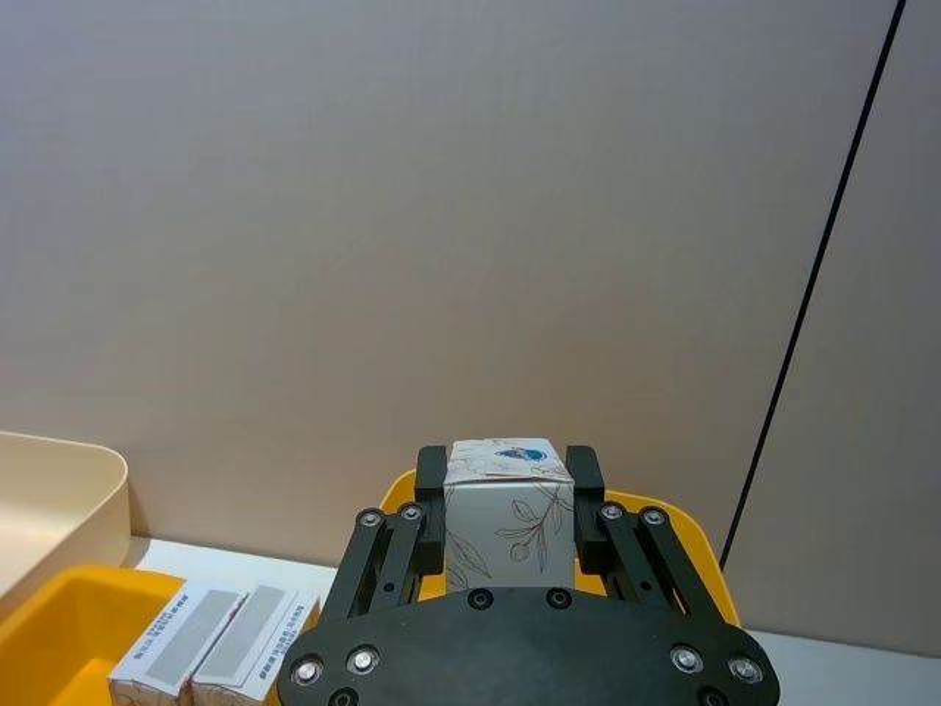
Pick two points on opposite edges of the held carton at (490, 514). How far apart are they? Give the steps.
Real size ≈ 3.4 cm
Edges: (445, 516), (572, 511)
Size in the image = √((572 − 445)² + (516 − 511)²) = 127 px
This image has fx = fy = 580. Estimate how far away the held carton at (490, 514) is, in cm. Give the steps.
Distance from the camera = focal length × real size ÷ size in the image = 580 × 3.4 ÷ 127 = 15.5 cm
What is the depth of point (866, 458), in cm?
37.5
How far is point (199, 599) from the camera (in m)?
0.295
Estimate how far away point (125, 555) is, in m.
0.438
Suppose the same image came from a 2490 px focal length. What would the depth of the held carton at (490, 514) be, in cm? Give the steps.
Distance from the camera = focal length × real size ÷ size in the image = 2490 × 3.4 ÷ 127 = 66.7 cm
